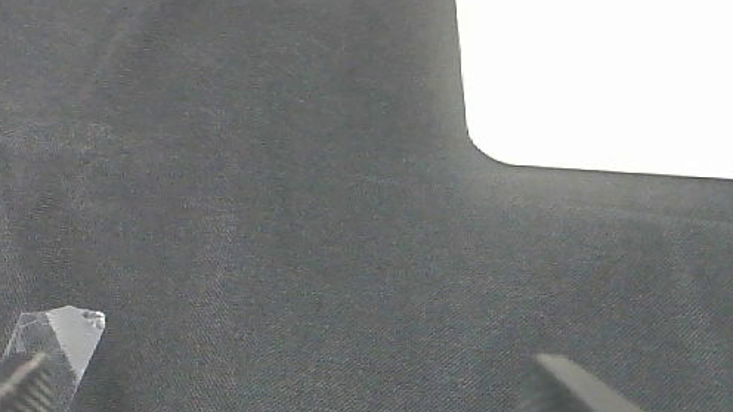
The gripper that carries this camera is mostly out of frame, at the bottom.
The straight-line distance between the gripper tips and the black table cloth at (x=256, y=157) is 38.5 cm.
